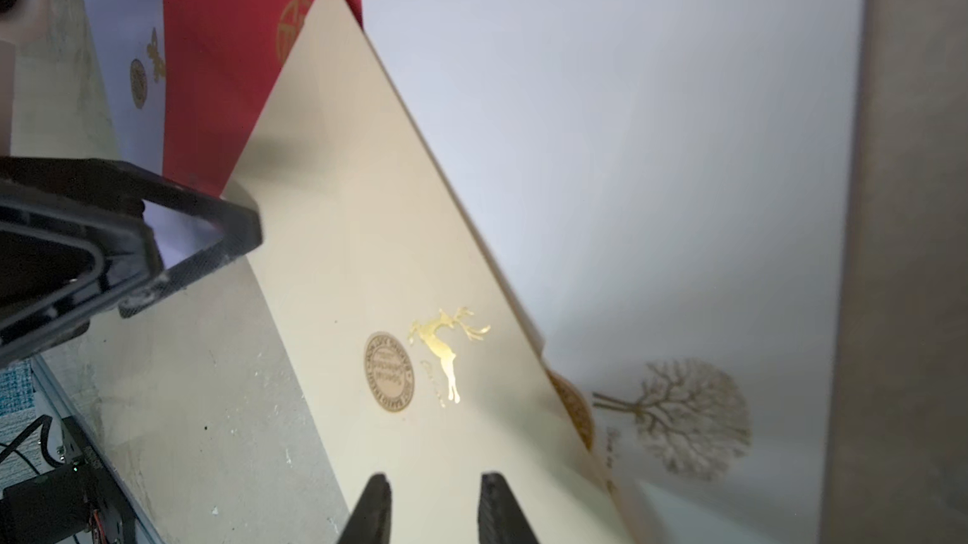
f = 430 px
required lateral move for the cream envelope seen at <359, 205>:
left
TCP-closest the round brown seal seen at <389, 371> or the white card seen at <621, 153>:
round brown seal
remaining TCP advance to the cream envelope seen at <359, 205> (m):
0.074
the gold deer seen at <444, 351> along-axis offset from fingertips (m):
0.042
left-right and up-down from the tool axis to the gold deer seen at <444, 351> (m; use signs: + is right and up):
0.003, 0.009
